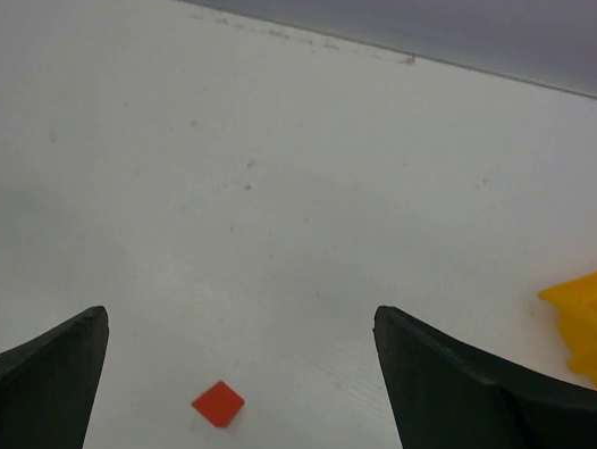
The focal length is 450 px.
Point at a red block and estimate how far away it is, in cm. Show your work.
Position in the image: (219, 404)
Opposite edges: (204, 391), (235, 418)
Apparent size = sqrt((235 - 204)^2 + (418 - 391)^2) = 41 px
Real size ≈ 3.4 cm
Distance from the camera = focal length * real size / apparent size = 450 * 3.4 / 41 = 37.3 cm
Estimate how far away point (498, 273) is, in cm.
36.0
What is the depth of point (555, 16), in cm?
41.3
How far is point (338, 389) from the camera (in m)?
0.358
